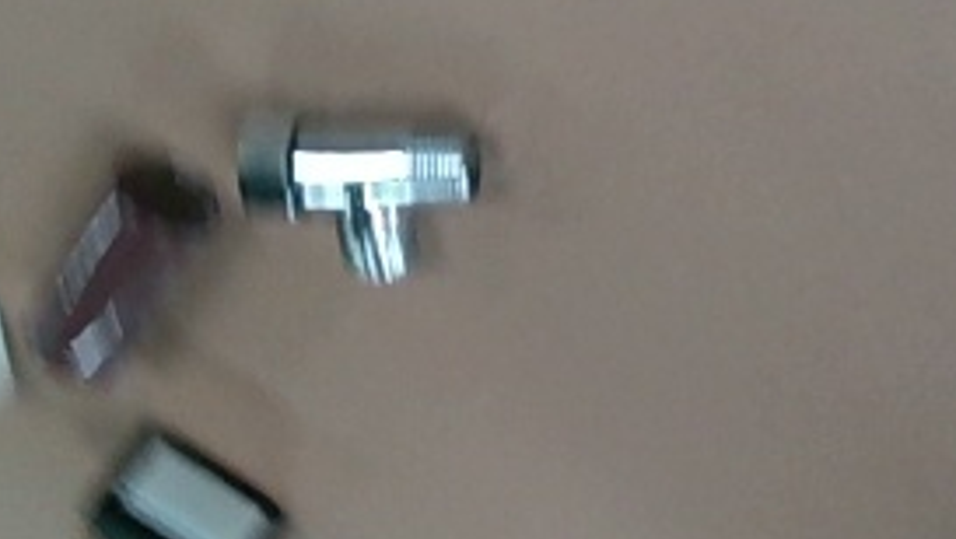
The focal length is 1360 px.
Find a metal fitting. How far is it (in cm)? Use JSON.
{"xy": [365, 176], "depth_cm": 32.8}
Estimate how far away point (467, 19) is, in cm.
32.7
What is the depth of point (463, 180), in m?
0.330
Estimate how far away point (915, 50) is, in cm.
31.8
